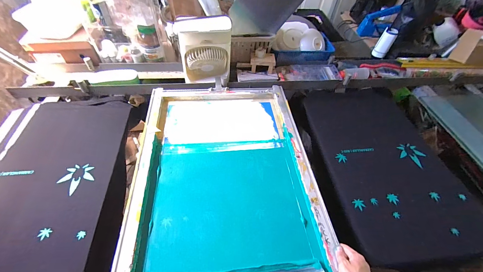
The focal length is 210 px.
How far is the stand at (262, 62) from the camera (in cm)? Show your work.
Opposite edges: (250, 63), (275, 63)
Physical span ≈ 11.8 cm
Span in the image = 275 - 250 = 25 px
Distance from the camera = focal length × physical span / span in the image = 210 × 11.8 / 25 = 99.1 cm
